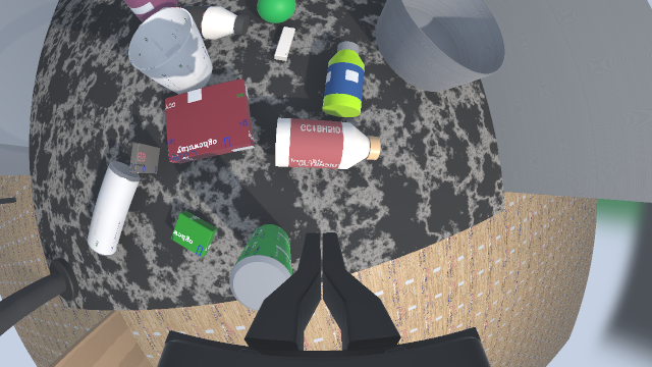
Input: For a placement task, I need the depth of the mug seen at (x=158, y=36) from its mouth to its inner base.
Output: 10.4 cm
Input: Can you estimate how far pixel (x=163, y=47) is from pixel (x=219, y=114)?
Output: 13.9 cm
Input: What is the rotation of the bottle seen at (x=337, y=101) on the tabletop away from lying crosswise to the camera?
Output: 83 degrees
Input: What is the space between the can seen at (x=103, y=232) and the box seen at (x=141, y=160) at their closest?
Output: 1.3 cm
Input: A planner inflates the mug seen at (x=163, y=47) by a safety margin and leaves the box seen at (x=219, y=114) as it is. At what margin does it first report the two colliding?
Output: 0.8 cm
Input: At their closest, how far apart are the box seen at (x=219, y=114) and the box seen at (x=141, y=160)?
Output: 3.2 cm
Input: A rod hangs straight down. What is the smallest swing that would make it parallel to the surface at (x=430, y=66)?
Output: 4 degrees
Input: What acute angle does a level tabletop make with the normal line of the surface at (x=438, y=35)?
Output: 90 degrees
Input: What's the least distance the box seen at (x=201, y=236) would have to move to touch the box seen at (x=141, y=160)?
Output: 7.0 cm
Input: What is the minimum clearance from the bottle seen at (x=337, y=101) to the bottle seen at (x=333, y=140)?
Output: 1.5 cm
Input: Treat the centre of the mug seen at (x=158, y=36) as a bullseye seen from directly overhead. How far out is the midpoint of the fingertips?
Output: 24.5 cm
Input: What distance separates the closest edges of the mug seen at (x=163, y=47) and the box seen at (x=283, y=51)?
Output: 9.1 cm
